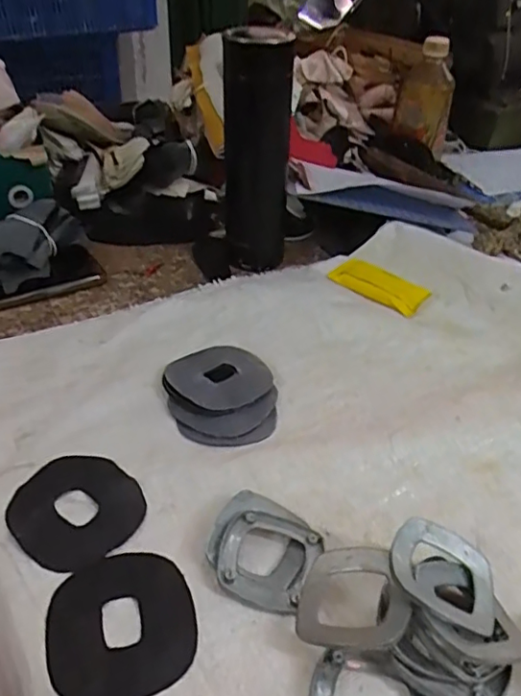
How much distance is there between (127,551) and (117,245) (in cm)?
41.6

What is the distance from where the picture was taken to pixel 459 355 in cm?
53.6

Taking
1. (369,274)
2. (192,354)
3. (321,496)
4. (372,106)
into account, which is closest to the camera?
(321,496)

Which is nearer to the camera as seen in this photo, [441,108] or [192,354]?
[192,354]

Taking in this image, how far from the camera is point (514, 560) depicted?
0.363 m

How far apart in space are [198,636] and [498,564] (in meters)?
0.188

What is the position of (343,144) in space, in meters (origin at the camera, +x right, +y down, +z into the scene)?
(0.114, -0.282, 0.806)

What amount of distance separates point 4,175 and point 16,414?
0.307 metres

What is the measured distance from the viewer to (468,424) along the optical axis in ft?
1.443

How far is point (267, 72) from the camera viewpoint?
546 mm

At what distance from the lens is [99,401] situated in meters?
0.453

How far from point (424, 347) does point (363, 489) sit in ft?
0.634

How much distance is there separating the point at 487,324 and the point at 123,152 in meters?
0.515

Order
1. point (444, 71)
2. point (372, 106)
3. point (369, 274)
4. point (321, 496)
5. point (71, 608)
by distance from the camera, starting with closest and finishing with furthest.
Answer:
1. point (71, 608)
2. point (321, 496)
3. point (369, 274)
4. point (444, 71)
5. point (372, 106)

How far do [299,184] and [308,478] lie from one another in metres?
0.386

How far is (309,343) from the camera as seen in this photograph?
531 mm

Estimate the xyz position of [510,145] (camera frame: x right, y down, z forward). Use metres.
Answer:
(0.424, -0.342, 0.983)

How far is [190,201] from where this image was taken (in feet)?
2.474

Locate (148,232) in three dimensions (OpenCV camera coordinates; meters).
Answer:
(-0.138, -0.142, 0.717)

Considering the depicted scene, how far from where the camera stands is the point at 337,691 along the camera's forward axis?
0.293m

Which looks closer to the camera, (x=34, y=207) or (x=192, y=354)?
(x=192, y=354)

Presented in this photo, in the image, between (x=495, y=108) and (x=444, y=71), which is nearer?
(x=444, y=71)

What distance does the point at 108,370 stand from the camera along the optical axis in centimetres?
48.5
